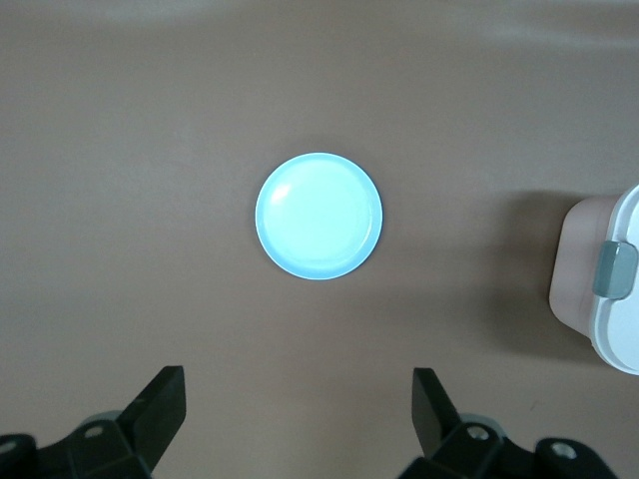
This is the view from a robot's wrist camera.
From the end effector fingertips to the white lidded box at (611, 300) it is 0.439 metres.
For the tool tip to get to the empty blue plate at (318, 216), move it 0.003 metres to the right, 0.067 metres up and 0.424 metres forward.
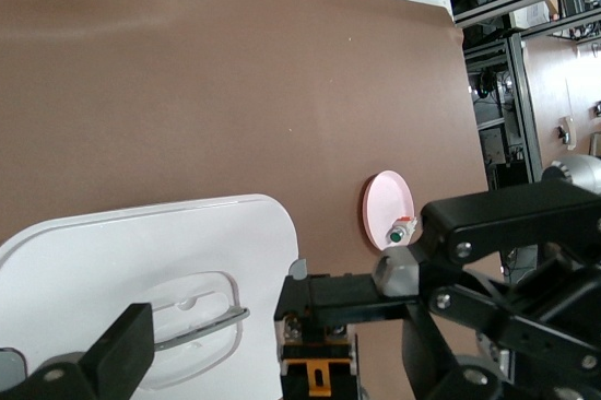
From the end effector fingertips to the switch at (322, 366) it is 0.022 metres.
